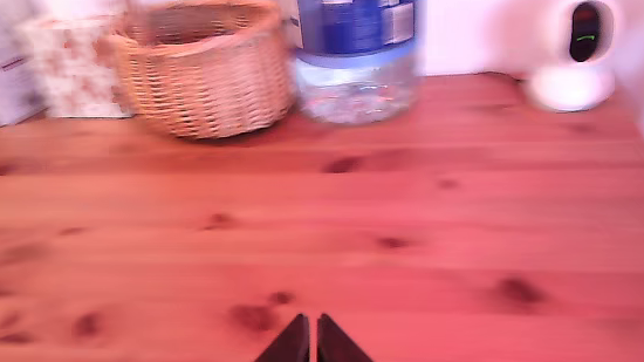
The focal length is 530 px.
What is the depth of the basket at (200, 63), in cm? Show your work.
Real span ≈ 19.3 cm
Edges: (110, 36), (281, 36)
Span in pixels = 281 − 110 = 171 px
Depth = focal length × real span ÷ span in pixels = 530 × 19.3 ÷ 171 = 59.8 cm
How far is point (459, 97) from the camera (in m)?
0.663
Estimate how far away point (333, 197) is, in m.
0.520
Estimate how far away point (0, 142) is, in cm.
70.8
